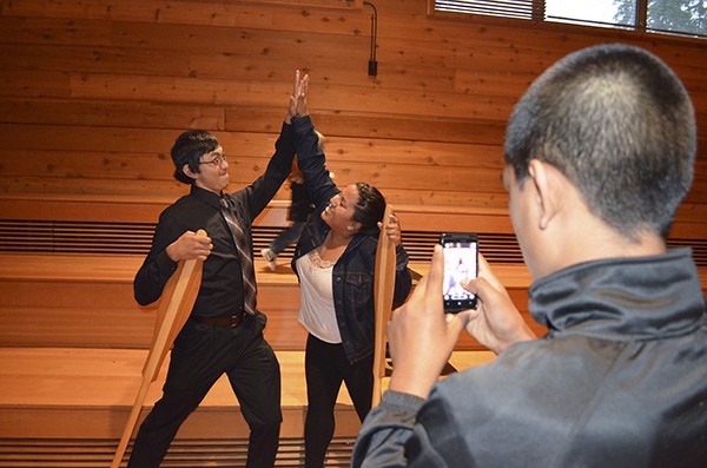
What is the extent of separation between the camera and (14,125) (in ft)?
18.2

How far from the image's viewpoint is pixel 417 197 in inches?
237

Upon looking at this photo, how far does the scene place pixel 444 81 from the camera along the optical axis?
6.09 meters

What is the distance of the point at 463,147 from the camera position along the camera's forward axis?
6125mm

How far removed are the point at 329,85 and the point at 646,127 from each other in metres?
5.35

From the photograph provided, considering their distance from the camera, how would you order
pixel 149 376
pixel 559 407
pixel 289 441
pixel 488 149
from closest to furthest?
pixel 559 407 → pixel 149 376 → pixel 289 441 → pixel 488 149

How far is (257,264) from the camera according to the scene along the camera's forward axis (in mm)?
5039

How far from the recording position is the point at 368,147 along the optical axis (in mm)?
5961

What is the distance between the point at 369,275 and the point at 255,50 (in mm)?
3315

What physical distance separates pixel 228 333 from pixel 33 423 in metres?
1.09

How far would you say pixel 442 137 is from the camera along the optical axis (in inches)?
240

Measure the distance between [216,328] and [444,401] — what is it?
2273 mm

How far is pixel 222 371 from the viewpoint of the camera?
285 cm

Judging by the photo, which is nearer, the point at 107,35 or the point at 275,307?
the point at 275,307

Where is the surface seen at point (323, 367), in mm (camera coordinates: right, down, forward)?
(-133, 590, 3092)

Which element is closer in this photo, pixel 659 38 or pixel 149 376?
pixel 149 376

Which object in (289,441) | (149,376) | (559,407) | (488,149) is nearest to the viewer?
(559,407)

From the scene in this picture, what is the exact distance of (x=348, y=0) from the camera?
5863mm

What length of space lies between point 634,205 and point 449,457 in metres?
0.32

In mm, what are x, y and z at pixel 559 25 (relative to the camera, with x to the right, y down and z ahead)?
(1827, -1853, 6195)

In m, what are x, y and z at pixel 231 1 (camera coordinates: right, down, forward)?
(-1.00, -1.90, 5.70)

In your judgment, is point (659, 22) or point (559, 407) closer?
point (559, 407)

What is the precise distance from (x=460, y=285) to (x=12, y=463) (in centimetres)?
281
